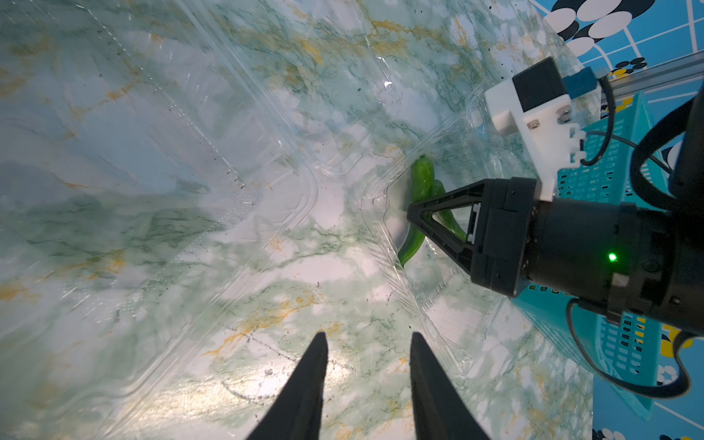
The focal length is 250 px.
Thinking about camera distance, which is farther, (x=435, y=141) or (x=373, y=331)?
(x=435, y=141)

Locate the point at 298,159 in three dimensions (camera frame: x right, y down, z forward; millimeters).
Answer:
(-50, -34, 190)

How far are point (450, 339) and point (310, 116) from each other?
0.263 m

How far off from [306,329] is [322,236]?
0.068 metres

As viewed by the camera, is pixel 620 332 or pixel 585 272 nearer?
pixel 585 272

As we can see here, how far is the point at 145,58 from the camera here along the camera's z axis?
0.471 feet

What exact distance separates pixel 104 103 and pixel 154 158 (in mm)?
34

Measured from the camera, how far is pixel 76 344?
0.128 metres

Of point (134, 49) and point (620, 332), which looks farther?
point (620, 332)

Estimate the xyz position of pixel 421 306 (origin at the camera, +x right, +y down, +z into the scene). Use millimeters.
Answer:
(60, 96, 255)

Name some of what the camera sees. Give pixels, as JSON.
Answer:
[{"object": "clear container", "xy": [450, 316]}]

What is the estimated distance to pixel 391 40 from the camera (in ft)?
0.785

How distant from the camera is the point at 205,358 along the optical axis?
0.515ft

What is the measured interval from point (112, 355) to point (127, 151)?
0.106m

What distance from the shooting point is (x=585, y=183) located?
324 mm

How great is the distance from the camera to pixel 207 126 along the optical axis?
0.523ft

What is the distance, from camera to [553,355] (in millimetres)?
406

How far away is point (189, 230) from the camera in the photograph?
154 millimetres
